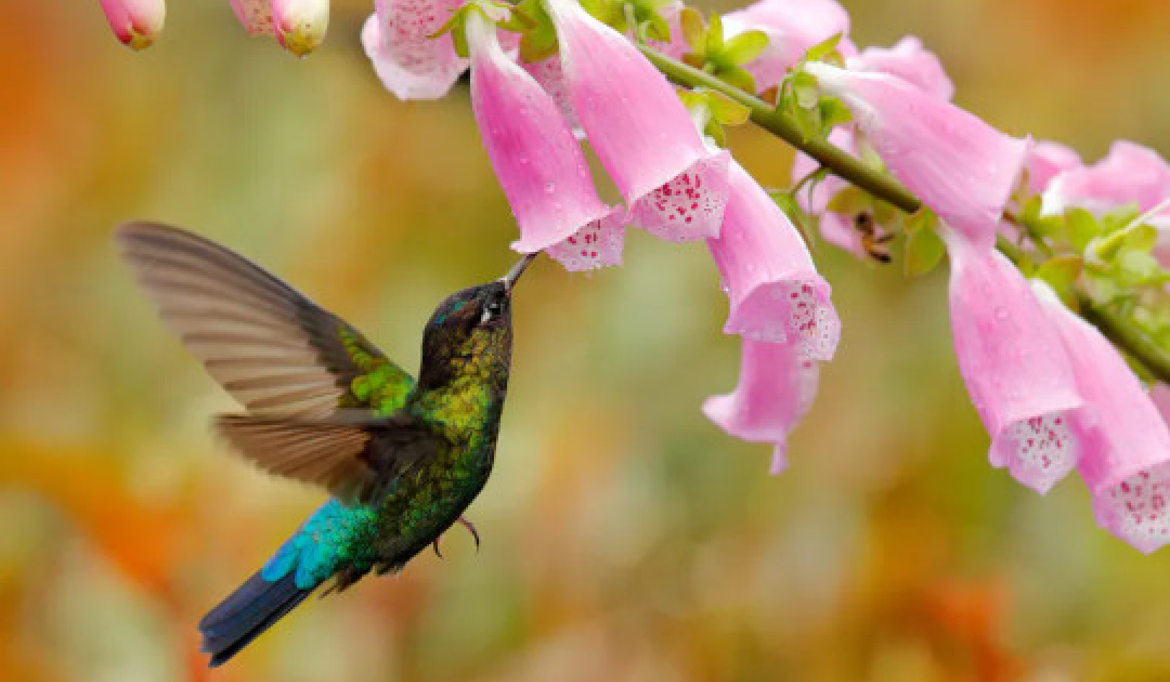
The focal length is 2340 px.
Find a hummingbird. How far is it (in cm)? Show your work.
Pixel: (332, 416)
Endpoints: (150, 222), (438, 552)
Span in pixels = √((438 - 150)² + (552 - 222)²) = 438 px
Real span ≈ 8.6 cm
Distance from the camera = focal length × real span / span in pixels = 2340 × 8.6 / 438 = 45.9 cm
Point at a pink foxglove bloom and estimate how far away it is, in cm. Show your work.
Pixel: (1015, 366)
Endpoints: (958, 235), (1054, 481)
Span in pixels = √((1054 - 958)² + (481 - 235)²) = 264 px
Real span ≈ 5.2 cm
Distance from the camera = focal length × real span / span in pixels = 2340 × 5.2 / 264 = 46.1 cm
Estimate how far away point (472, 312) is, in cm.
45.0
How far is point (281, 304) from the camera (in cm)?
45.2
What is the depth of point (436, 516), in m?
0.463
